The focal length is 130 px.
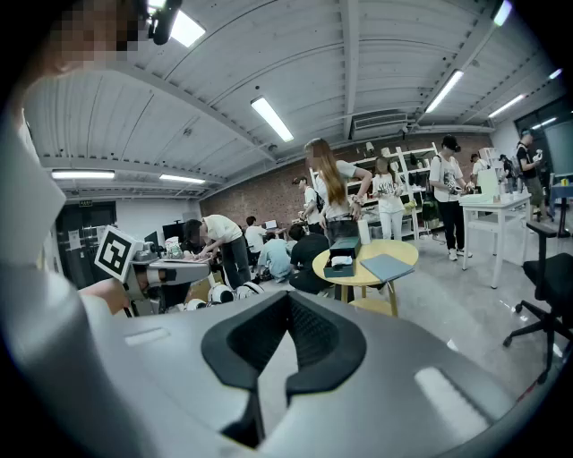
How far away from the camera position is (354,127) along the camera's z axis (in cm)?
236.3

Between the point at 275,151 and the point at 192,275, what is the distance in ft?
12.920

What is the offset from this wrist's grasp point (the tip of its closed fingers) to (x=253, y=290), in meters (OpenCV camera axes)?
(-0.380, 0.662, 1.282)

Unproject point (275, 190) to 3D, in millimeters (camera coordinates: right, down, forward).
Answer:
(-397, -1027, 3892)

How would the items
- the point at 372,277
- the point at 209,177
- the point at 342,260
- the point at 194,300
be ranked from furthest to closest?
the point at 209,177 > the point at 194,300 > the point at 342,260 > the point at 372,277

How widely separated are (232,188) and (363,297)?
15.588 feet

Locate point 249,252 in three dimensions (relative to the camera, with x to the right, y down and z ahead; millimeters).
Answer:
(-955, 653, 3166)

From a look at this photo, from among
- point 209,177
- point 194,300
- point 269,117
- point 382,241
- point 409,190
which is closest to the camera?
point 382,241

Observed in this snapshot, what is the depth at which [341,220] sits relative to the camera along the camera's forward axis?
1.051m

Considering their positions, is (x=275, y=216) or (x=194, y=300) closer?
(x=194, y=300)

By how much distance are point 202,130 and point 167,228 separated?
3491 mm

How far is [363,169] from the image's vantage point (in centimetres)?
98.6

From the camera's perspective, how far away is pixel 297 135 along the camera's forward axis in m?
2.884

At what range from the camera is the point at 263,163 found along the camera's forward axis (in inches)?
150.36

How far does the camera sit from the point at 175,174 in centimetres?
270.7

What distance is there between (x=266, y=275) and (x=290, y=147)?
323.7 cm

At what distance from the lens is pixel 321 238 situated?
162.9 cm

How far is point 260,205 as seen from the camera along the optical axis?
4097mm

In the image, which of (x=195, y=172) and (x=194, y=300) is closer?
(x=194, y=300)

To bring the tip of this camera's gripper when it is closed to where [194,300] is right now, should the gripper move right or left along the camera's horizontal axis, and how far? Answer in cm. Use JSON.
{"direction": "left", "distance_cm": 102.2}

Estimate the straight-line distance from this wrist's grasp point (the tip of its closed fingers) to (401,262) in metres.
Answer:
0.625

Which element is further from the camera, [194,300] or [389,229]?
[389,229]

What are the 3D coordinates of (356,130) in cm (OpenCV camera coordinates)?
(149.3, -210.6, 242.3)

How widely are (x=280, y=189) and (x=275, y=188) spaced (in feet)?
0.577

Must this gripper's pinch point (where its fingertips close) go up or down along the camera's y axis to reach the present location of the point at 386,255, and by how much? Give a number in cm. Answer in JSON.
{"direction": "down", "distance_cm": 9.7}

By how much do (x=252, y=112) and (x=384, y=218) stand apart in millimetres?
2717

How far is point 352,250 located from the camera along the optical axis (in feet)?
2.320
